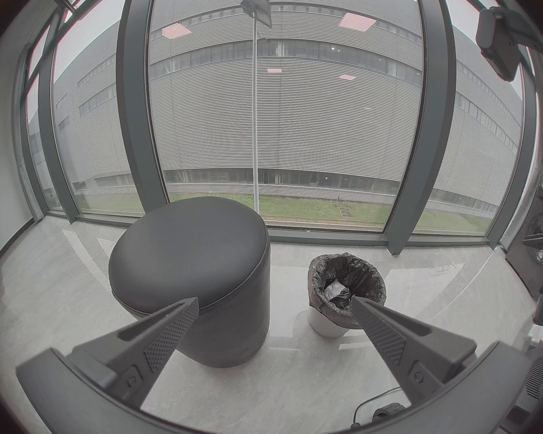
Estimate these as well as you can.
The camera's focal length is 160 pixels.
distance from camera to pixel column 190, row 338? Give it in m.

0.197 m.

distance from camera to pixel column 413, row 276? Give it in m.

0.676 m.

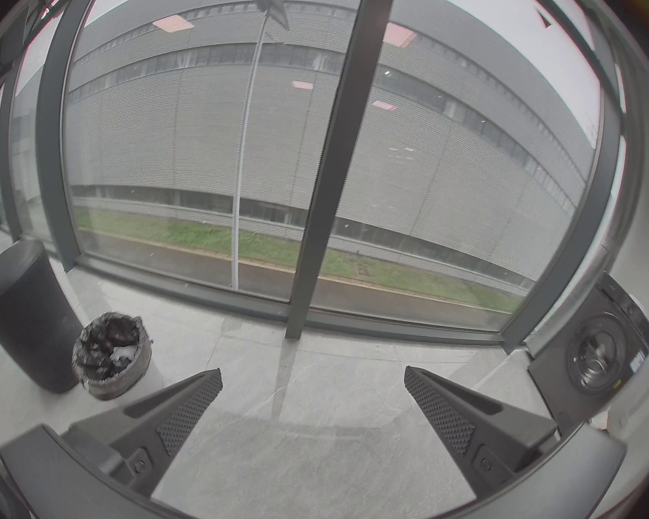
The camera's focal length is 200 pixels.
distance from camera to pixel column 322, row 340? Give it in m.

0.815 m.

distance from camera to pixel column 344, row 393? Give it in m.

0.627 m.

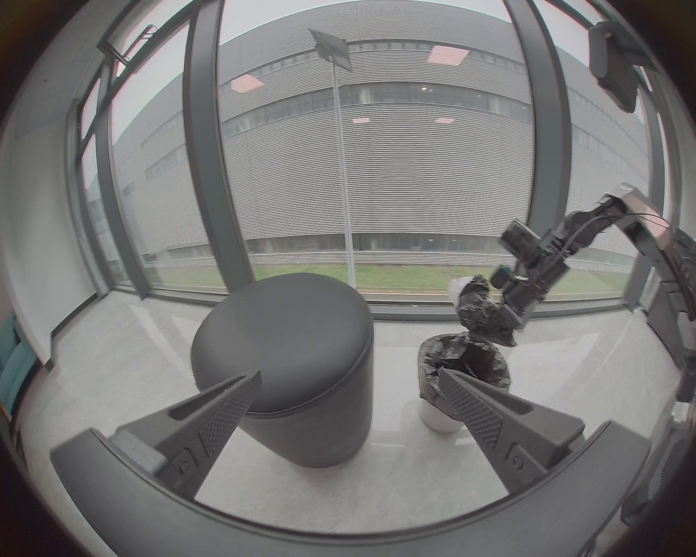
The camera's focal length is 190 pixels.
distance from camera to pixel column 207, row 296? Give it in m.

1.113 m.

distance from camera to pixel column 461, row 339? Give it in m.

0.472 m.

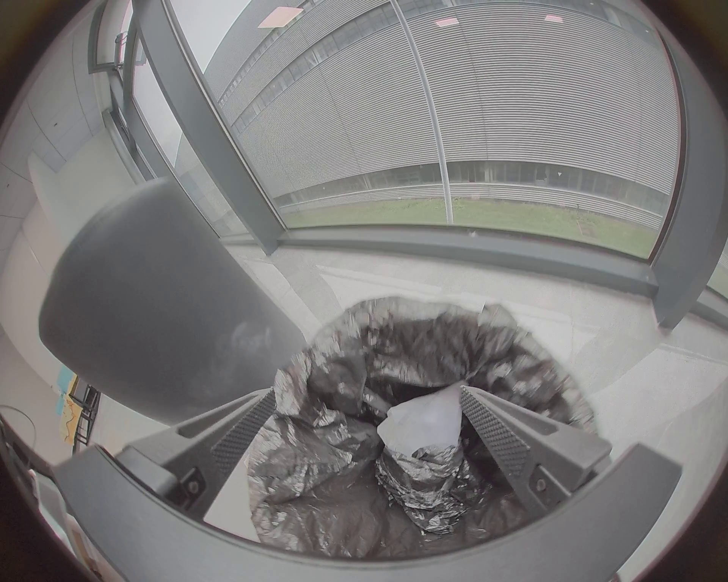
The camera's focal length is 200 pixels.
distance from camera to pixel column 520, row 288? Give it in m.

0.368 m.

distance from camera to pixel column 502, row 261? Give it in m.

0.413 m.

